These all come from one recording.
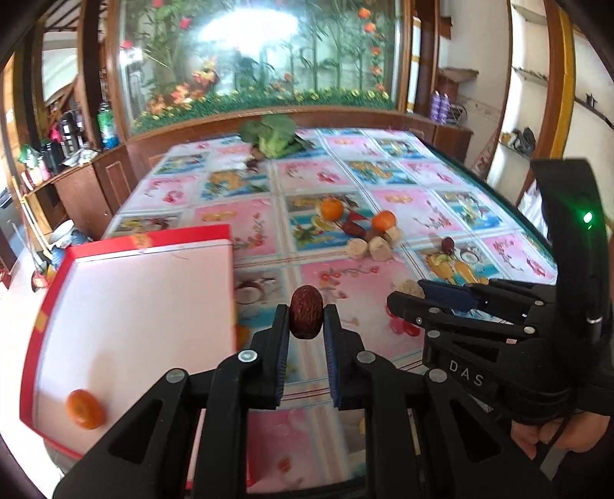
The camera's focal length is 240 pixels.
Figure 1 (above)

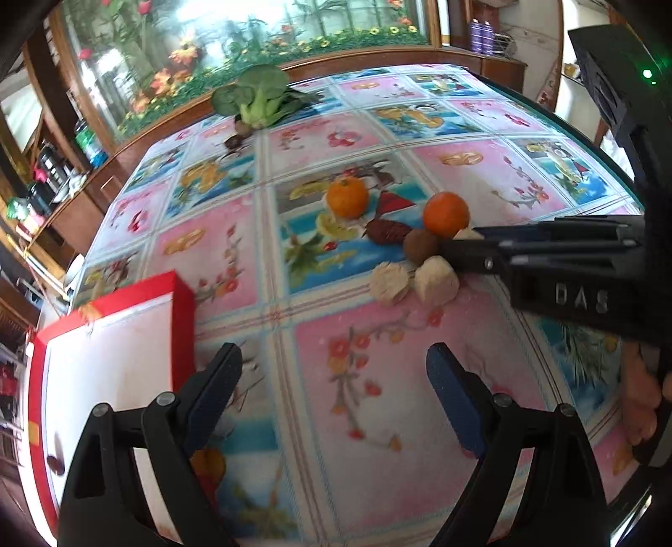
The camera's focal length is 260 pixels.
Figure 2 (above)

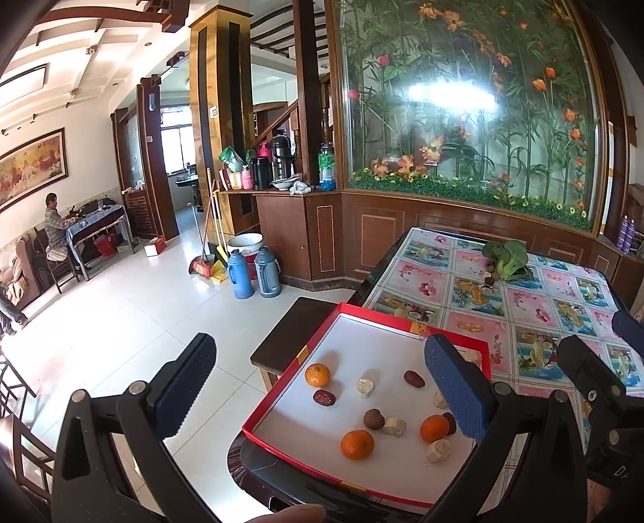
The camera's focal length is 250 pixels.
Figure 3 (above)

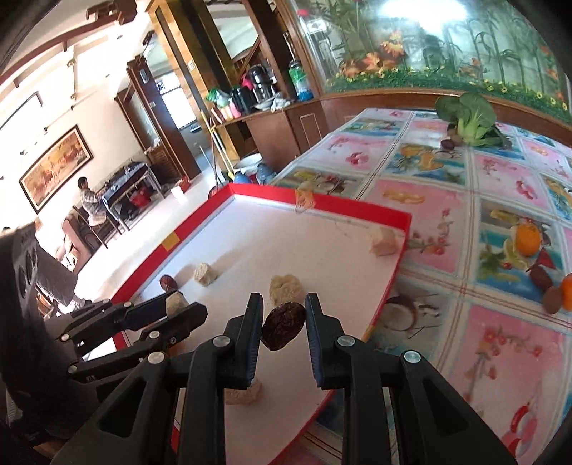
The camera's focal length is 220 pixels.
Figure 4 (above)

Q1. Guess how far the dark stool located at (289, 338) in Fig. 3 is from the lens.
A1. 29.1 inches

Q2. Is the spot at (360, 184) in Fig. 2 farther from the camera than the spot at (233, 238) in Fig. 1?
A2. no

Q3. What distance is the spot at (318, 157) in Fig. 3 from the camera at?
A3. 56.4 inches

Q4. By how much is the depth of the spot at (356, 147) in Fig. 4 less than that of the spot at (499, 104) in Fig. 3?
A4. 20.1 inches

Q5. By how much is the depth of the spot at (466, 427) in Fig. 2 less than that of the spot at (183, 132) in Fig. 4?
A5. 134.9 inches

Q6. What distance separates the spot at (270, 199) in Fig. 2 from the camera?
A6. 8.6 inches

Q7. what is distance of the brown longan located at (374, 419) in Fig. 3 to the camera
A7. 8.9 inches

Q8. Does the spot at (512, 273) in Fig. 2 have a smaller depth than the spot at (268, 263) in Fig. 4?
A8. yes

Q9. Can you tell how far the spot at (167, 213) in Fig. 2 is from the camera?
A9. 9.9 inches

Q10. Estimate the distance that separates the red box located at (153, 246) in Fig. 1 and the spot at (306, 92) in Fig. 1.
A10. 51.2 inches

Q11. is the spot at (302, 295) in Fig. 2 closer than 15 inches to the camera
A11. yes

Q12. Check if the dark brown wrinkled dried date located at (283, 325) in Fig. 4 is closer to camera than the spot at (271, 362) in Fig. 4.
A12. yes

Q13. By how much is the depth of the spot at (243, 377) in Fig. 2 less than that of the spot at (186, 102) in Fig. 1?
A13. 33.6 inches

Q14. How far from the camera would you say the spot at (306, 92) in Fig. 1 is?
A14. 45.0 inches

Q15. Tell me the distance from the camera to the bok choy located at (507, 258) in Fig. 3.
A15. 18.2 inches

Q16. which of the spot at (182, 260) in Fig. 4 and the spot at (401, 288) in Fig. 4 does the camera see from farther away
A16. the spot at (182, 260) in Fig. 4

